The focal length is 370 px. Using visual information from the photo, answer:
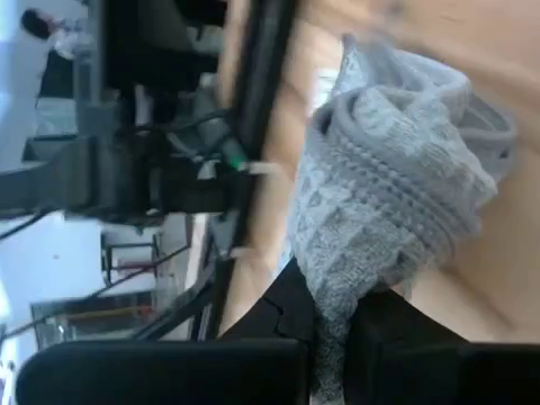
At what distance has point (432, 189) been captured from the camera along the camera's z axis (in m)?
0.081

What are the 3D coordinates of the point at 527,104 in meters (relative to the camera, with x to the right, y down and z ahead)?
(0.104, -0.040, 0.140)

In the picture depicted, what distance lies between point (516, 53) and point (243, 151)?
0.246 metres

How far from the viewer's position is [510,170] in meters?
0.145

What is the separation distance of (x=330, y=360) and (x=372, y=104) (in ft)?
0.205

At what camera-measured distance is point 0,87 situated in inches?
130.03

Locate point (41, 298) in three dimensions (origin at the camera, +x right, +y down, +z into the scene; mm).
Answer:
(-2206, 930, 3653)

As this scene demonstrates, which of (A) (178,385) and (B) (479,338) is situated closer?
(A) (178,385)

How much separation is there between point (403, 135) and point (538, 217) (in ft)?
0.308

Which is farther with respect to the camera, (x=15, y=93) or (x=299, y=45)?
(x=15, y=93)

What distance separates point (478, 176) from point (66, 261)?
4235mm

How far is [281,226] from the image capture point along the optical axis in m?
0.329

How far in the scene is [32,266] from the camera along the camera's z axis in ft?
12.042

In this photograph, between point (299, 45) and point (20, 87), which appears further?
point (20, 87)

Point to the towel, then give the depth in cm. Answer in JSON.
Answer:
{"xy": [341, 298], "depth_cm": 7.5}

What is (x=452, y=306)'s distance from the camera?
17.4cm

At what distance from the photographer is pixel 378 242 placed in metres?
0.078

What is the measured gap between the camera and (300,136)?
0.295m
